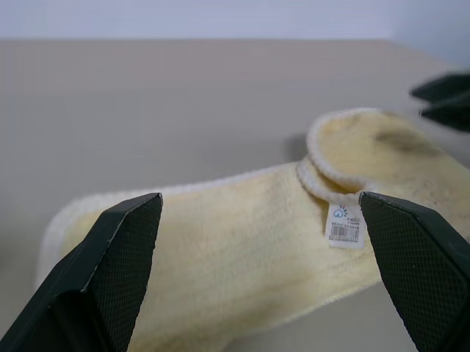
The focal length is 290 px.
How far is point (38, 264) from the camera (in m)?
0.162
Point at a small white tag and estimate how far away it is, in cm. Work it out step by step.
Location: (344, 225)
Edges: (344, 247), (346, 205)
Size in the image = sqrt((346 - 344)^2 + (247 - 205)^2) = 42 px
Real size: about 2.9 cm
Depth = focal length * real size / size in the image = 290 * 2.9 / 42 = 20.0 cm
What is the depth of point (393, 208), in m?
0.083
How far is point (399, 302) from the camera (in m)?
0.079
